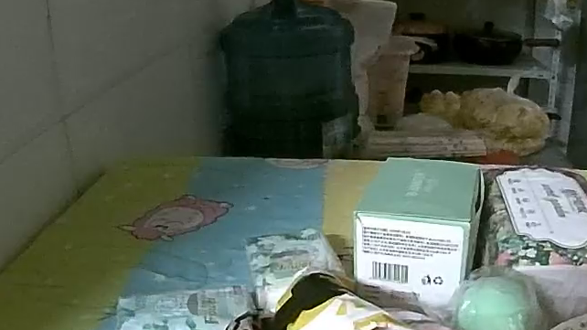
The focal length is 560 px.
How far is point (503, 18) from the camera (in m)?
2.150
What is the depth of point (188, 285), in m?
0.362
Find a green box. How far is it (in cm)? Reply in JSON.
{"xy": [418, 214], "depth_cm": 30.4}
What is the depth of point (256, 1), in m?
1.361
